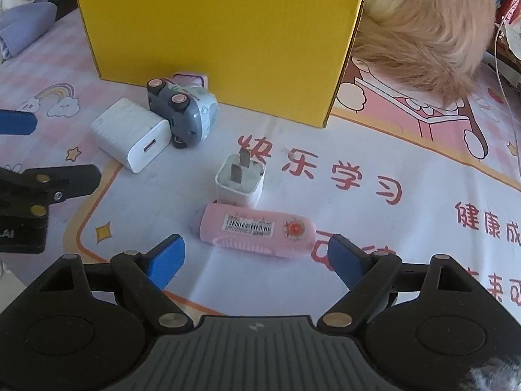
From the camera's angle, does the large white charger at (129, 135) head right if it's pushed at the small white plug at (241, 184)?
yes

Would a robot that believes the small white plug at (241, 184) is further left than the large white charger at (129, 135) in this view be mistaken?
yes

